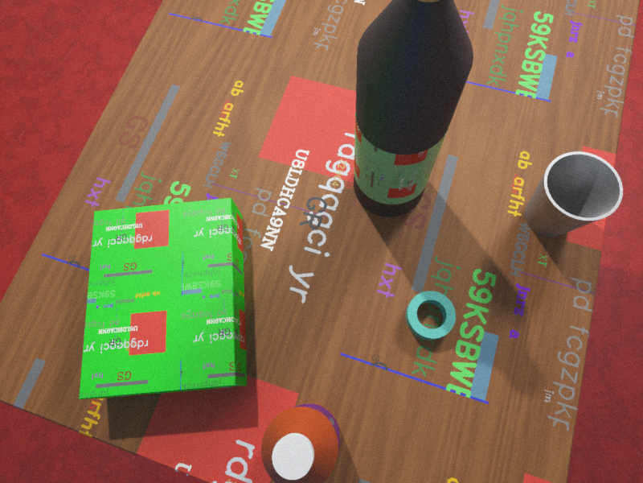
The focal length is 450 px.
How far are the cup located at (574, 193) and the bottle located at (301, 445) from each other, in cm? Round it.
around 41 cm
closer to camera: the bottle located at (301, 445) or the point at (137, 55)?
the bottle located at (301, 445)
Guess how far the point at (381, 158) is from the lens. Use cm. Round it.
around 42 cm
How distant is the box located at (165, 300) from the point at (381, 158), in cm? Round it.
around 27 cm
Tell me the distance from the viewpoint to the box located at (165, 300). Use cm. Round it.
around 48 cm
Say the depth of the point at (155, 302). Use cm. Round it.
around 48 cm
